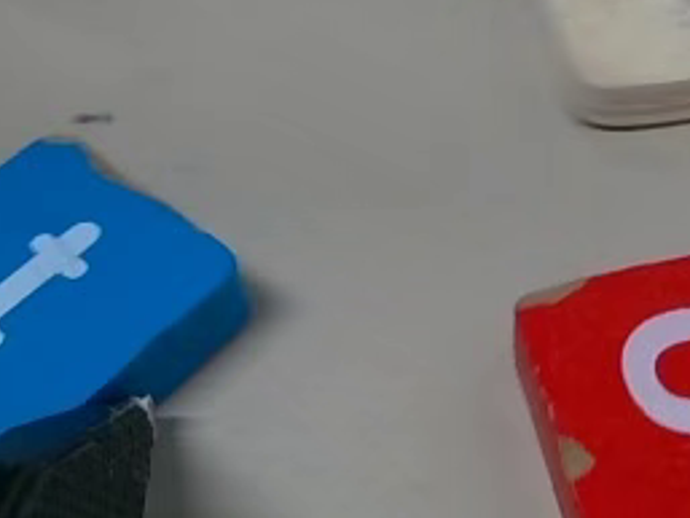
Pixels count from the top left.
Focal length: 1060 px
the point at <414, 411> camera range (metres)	0.108
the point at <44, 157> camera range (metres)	0.122
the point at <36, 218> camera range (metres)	0.117
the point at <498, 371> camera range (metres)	0.110
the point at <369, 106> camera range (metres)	0.135
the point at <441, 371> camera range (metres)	0.110
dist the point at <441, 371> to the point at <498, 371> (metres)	0.006
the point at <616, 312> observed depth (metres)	0.101
